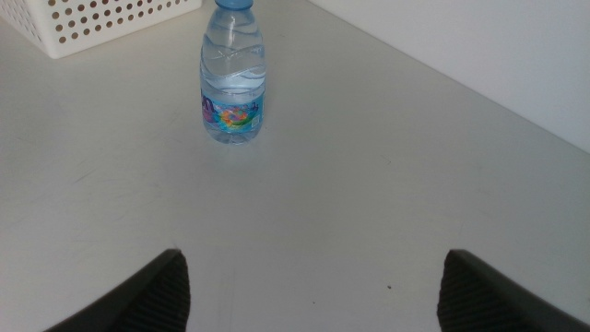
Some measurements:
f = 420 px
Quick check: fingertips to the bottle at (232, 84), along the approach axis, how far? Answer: 29.9 centimeters
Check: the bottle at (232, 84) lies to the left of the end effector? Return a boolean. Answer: true
